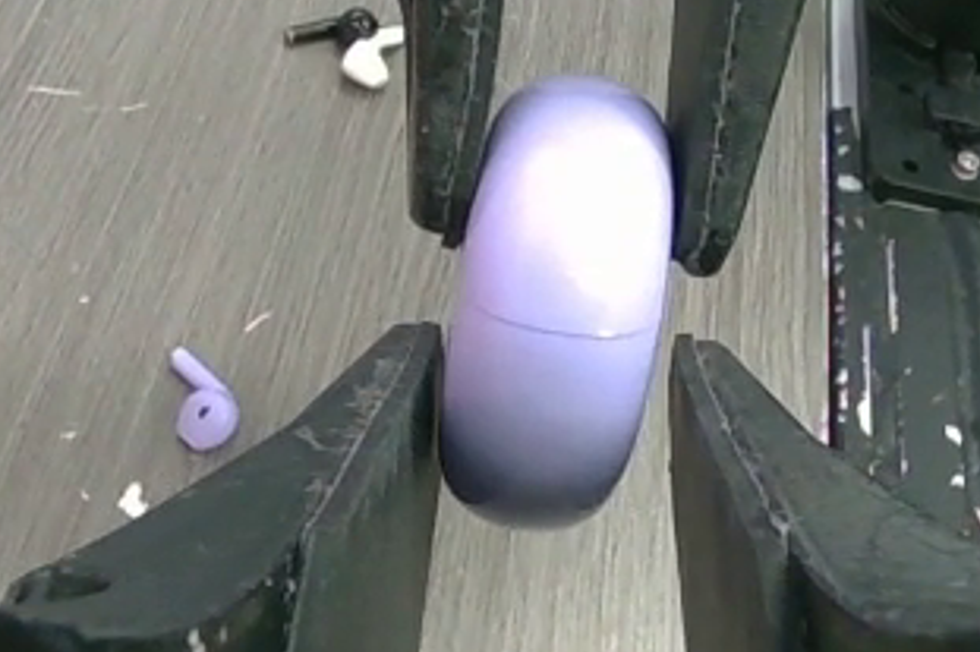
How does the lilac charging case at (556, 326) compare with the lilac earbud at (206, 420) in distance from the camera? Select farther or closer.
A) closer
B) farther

A)

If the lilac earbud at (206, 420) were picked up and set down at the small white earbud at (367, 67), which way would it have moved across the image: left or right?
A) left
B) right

B)

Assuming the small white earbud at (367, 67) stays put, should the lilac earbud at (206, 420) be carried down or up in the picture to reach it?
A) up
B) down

A)

